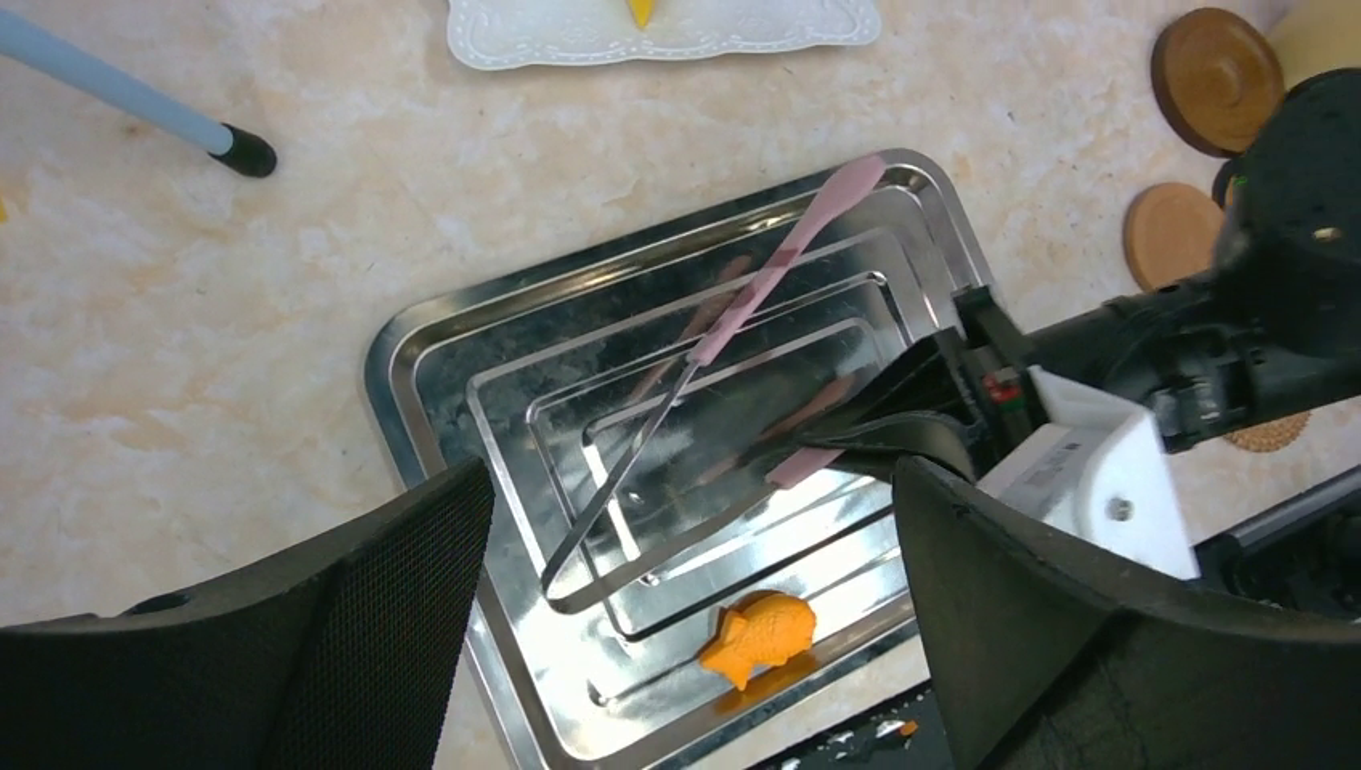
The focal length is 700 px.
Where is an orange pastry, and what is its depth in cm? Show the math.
Pixel: (763, 637)
Edge pixels: (706, 667), (807, 604)
Size in the image = √((807 − 706)² + (667 − 604)²) = 119 px
Real size ≈ 6.0 cm
Distance = focal length × real size / size in the image = 700 × 6.0 / 119 = 35.3 cm
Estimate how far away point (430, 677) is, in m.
0.113
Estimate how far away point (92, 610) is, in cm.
29.5
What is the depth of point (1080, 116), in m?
0.467
